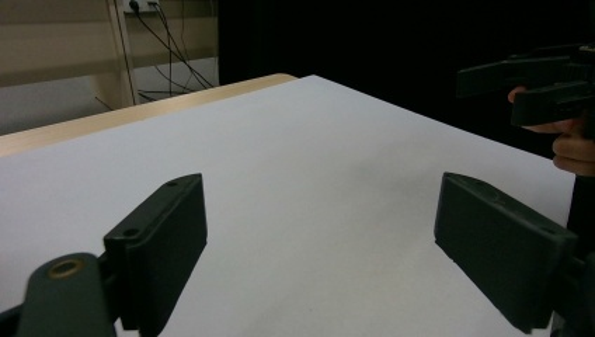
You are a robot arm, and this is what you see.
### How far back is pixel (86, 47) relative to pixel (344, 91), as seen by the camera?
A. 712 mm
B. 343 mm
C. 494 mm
A.

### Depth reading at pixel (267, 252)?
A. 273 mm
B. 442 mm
A.

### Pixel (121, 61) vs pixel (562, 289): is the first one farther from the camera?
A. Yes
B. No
A.

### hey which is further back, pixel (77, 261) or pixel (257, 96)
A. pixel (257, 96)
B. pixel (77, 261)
A.

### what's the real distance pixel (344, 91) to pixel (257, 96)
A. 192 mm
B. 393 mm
A.

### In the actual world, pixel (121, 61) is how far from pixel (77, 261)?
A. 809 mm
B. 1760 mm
B.

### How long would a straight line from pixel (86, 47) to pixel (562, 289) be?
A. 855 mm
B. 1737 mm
B.

